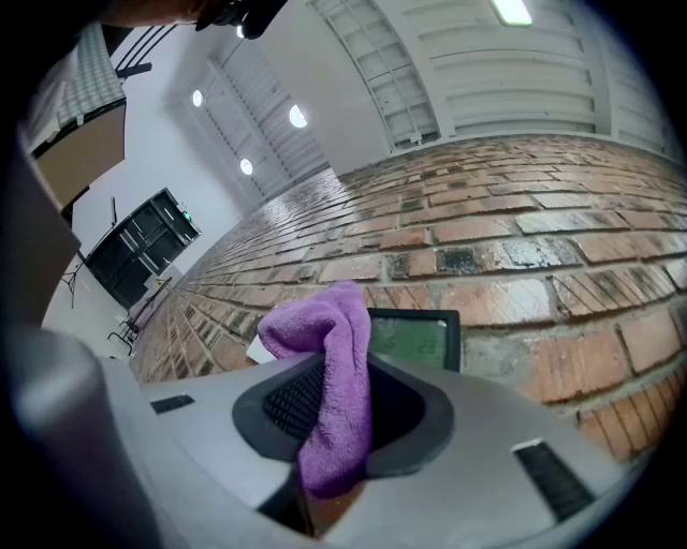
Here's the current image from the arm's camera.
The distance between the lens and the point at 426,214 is 0.256 metres.
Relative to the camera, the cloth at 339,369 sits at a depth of 0.093 metres.
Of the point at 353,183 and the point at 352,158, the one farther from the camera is the point at 352,158.
